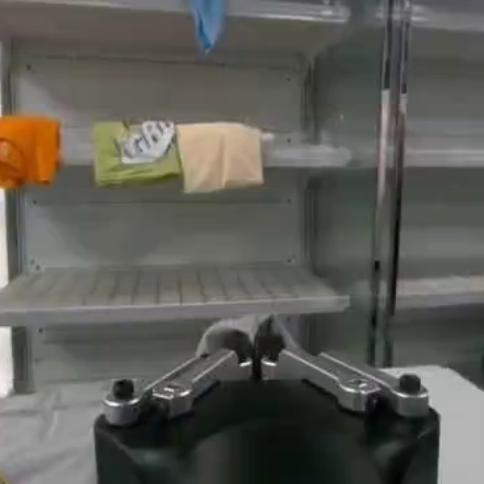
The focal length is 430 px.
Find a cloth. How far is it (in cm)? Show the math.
Location: (13, 141)
Endpoints: (14, 116), (14, 187)
Apparent size = 187 − 116 = 71 px
True size ≈ 15.0 cm
Distance from the camera = focal length × true size / apparent size = 430 × 15.0 / 71 = 90.8 cm
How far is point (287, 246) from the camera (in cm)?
142.6
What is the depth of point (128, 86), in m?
1.309
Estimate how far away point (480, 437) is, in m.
0.405
